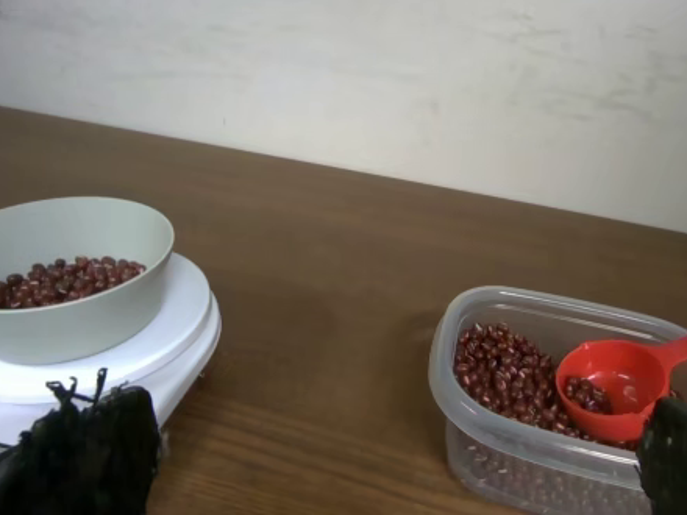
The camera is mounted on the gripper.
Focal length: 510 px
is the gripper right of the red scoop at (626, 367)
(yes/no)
No.
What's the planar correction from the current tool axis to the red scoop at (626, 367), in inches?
5.1 right, 4.9 down
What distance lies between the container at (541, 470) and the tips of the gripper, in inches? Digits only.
7.0
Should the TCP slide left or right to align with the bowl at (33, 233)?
left
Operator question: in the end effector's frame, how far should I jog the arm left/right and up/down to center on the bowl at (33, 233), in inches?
9.3 left, 2.4 down
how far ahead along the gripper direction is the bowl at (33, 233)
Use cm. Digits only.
21.5
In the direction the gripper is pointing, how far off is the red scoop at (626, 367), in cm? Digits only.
16.8
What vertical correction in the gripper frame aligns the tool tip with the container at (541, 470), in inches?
5.2 down
